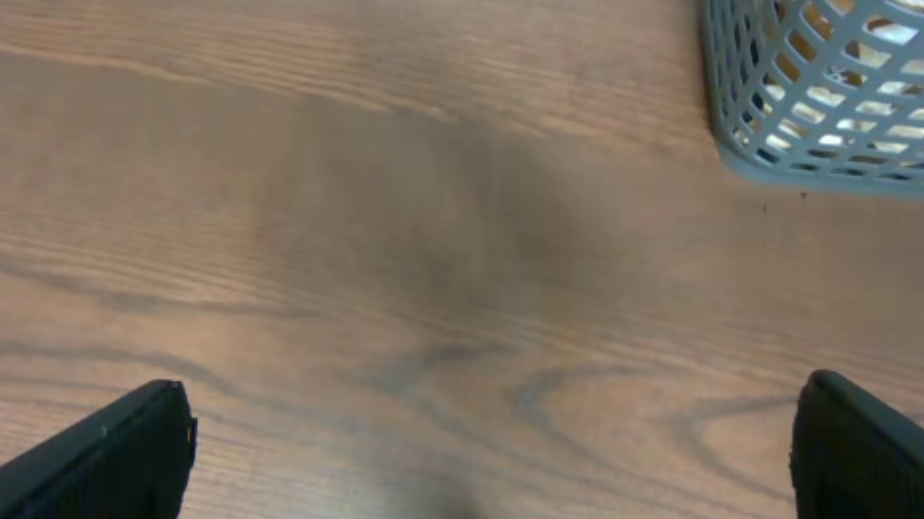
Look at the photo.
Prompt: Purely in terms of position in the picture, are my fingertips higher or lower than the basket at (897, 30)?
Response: Lower

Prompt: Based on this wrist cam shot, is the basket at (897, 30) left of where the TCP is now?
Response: No

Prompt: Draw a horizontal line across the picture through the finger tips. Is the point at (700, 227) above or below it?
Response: Above

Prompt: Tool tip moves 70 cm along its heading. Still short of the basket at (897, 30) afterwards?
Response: No

